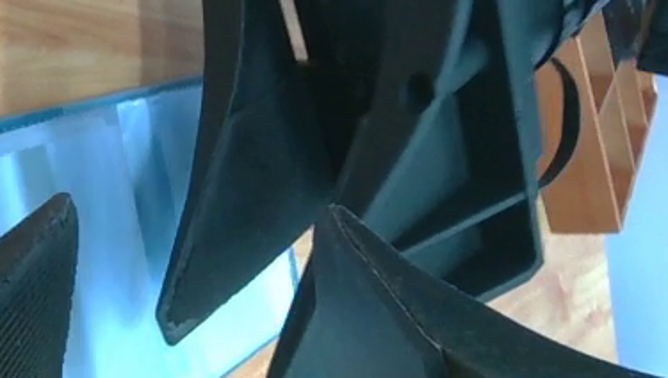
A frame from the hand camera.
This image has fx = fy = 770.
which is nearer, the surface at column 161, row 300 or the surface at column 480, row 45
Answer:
surface at column 480, row 45
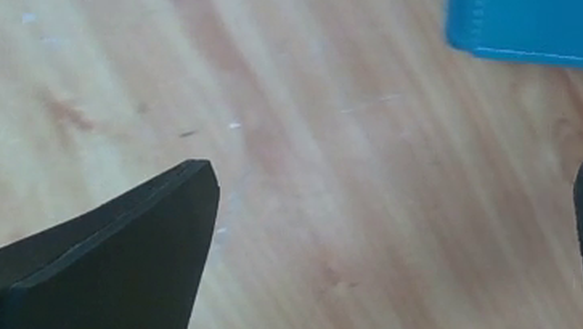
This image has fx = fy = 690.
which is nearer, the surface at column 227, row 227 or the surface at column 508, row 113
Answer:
surface at column 508, row 113
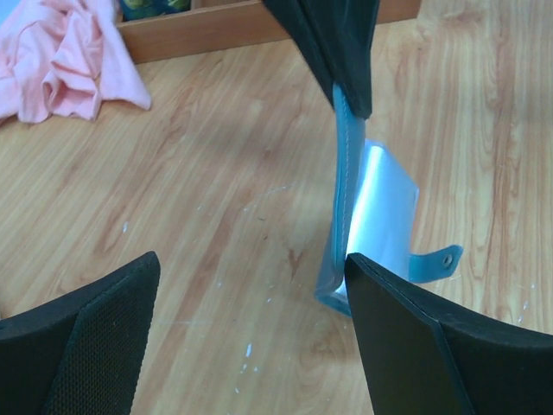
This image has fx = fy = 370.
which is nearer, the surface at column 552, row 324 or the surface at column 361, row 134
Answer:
surface at column 361, row 134
